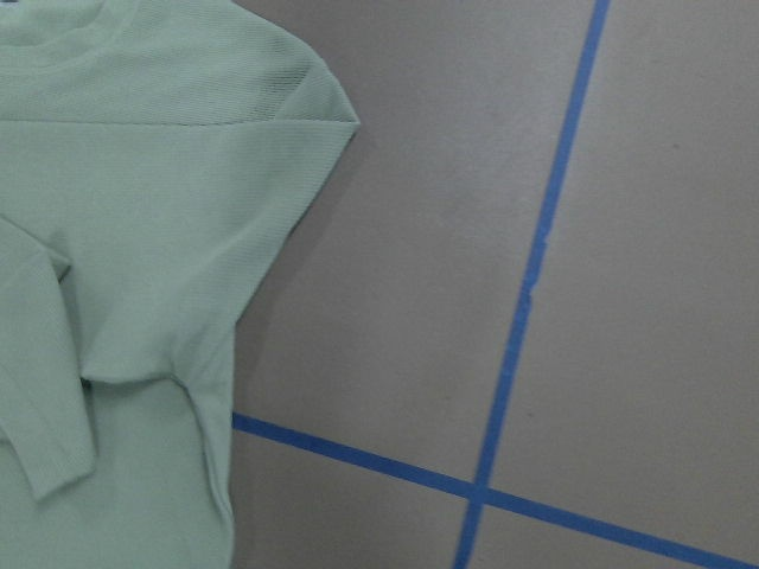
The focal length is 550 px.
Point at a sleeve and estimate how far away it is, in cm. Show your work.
Pixel: (43, 411)
Edges: (18, 227), (53, 490)
Apparent size = √((53 − 18)² + (490 − 227)²) = 265 px
Actual size ≈ 17.2 cm
Distance from the camera = focal length × actual size ÷ apparent size = 550 × 17.2 ÷ 265 = 35.7 cm
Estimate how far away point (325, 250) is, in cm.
37.0
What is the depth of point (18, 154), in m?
0.37
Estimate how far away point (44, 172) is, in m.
0.37
